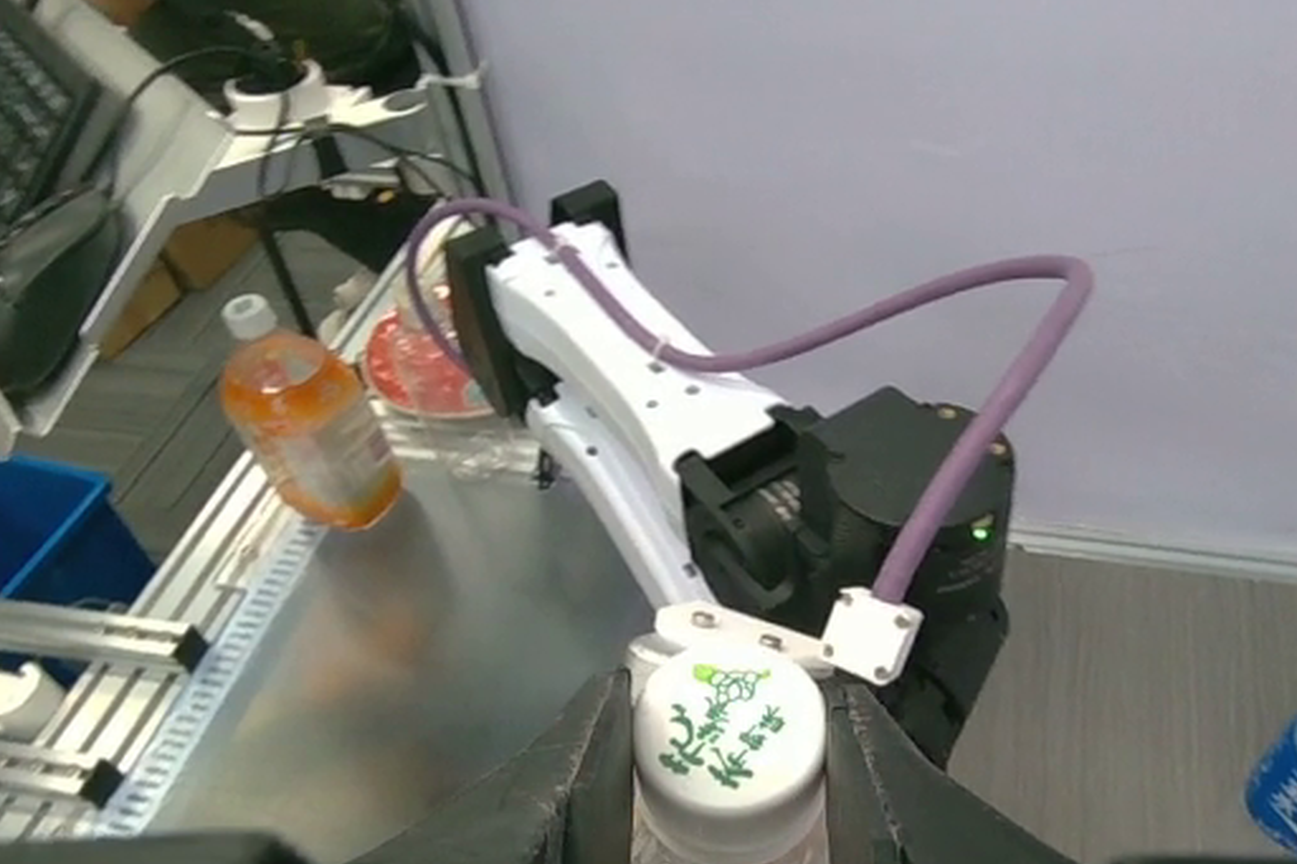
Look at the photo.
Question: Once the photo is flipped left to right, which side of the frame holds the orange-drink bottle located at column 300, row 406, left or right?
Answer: right

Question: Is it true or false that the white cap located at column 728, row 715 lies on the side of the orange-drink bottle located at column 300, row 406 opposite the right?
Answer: false

